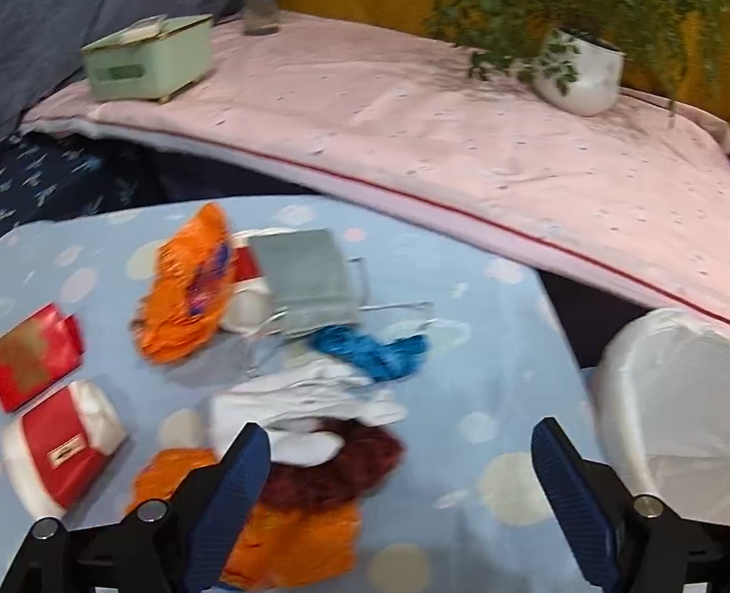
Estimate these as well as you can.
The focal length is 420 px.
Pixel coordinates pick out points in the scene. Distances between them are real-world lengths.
**Question:** How distant is the spot at pixel (89, 314) from the spot at pixel (558, 459)?
**Answer:** Just about 368 millimeters.

**Question:** I need the actual distance from the spot at pixel (604, 316) to the spot at pixel (572, 128), not the on-screen one.
**Answer:** roughly 348 millimeters

**Question:** Which one is farther, camera-wise: the spot at pixel (558, 459) or the spot at pixel (419, 280)?
**Answer:** Farther: the spot at pixel (419, 280)

**Question:** As seen in the photo, which lies farther from the camera: the spot at pixel (572, 128) or the spot at pixel (89, 314)?
**Answer:** The spot at pixel (572, 128) is the farther one.

**Question:** 90 millimeters: is the spot at pixel (70, 496) farther than that from the camera? Answer yes or no.
**Answer:** yes

**Question:** I'm checking: the spot at pixel (500, 342) further than 700 millimeters from the camera? Answer yes or no.
**Answer:** no

